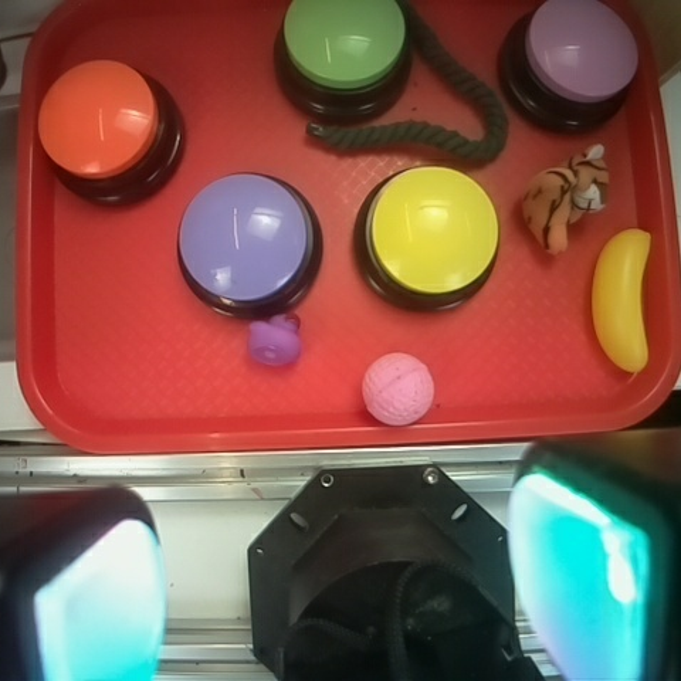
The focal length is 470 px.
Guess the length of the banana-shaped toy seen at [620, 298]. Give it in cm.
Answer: 8.6 cm
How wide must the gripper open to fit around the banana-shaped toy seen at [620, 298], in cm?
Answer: 3.0 cm
